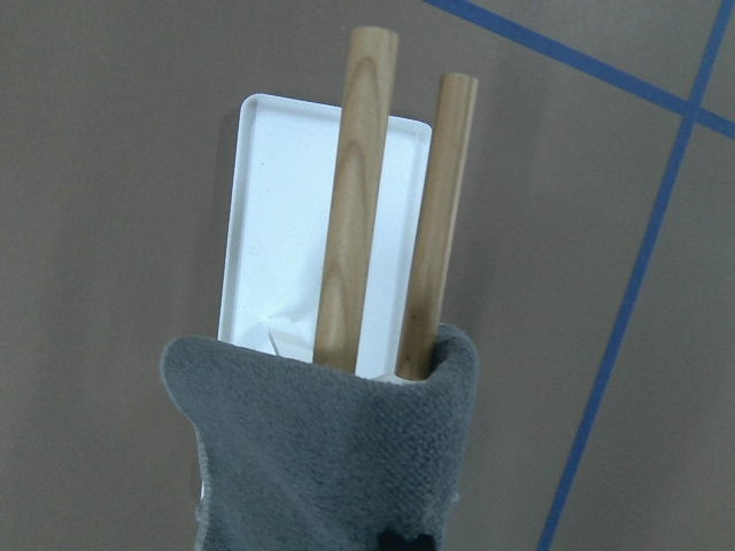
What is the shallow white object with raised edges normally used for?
It is a tray, normally used for holding or carrying things.
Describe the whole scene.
A white tray sits on a brownish surface marked with blue lines. Two round wooden rods lie over the tray, and a grey fuzzy cloth covers its lower part.
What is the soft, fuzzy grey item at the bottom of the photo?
It looks like a grey cloth or towel.
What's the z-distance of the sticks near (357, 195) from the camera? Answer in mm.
151 mm
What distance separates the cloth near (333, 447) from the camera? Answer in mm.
130 mm
